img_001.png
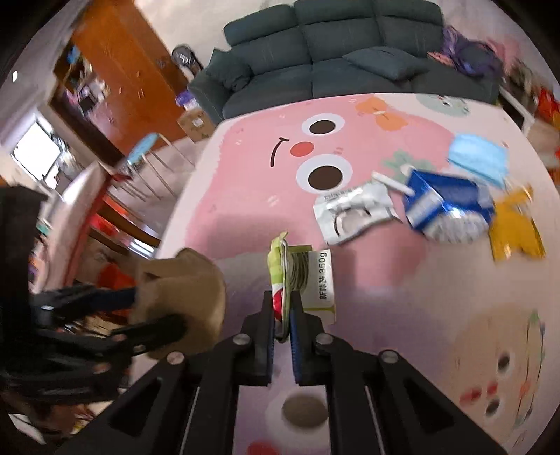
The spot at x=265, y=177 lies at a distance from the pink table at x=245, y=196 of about 38 mm.
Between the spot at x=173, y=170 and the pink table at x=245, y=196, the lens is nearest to the pink table at x=245, y=196.
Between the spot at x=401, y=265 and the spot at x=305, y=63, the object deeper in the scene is the spot at x=305, y=63.
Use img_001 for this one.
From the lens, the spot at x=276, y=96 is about 1005 mm away.
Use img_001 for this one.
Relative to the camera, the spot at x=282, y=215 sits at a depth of 236 mm.
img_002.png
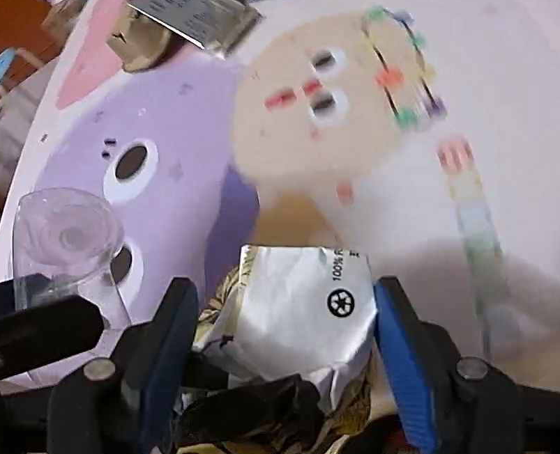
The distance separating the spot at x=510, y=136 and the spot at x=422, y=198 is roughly 65 mm.
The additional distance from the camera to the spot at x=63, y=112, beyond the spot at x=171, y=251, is 182 mm.
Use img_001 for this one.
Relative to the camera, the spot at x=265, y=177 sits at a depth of 274 mm.
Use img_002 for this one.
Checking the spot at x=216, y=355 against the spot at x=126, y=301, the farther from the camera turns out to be the spot at x=126, y=301.
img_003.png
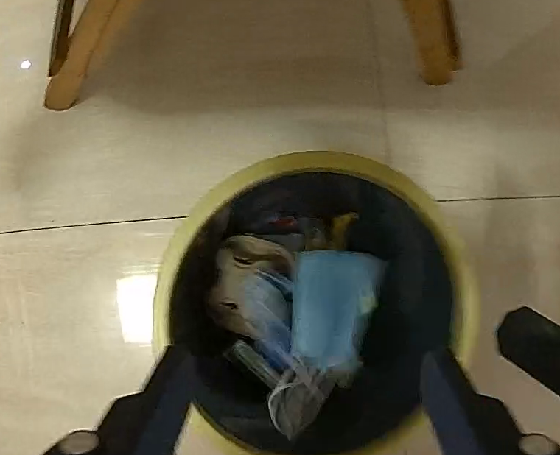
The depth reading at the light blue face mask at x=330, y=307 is 412 mm.
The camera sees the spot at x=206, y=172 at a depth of 541 mm.
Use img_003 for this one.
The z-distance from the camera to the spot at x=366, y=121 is 562 mm.
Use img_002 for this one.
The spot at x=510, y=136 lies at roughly 218 mm from the camera.
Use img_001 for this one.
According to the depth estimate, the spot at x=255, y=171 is 286 mm from the camera.
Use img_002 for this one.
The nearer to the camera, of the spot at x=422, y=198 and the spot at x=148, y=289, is the spot at x=422, y=198.
